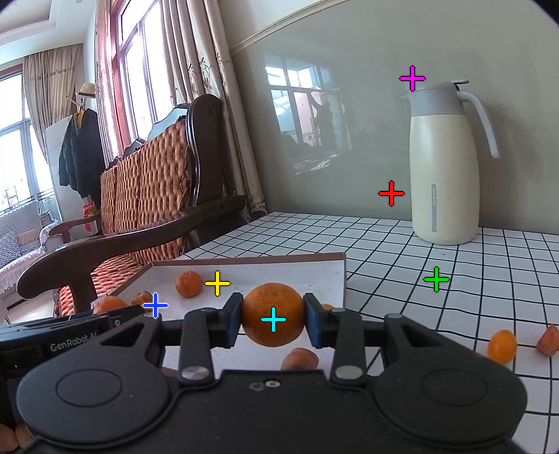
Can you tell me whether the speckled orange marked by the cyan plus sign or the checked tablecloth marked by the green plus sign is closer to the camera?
The speckled orange
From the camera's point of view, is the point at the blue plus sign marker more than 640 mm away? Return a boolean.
False
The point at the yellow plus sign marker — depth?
About 400 mm
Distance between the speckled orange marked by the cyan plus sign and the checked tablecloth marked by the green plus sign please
About 287 mm
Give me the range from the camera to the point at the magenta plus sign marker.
About 411 mm
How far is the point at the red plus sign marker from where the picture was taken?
About 548 mm
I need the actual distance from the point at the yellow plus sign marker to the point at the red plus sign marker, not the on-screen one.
About 421 mm
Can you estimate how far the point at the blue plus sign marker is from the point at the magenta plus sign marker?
About 646 mm
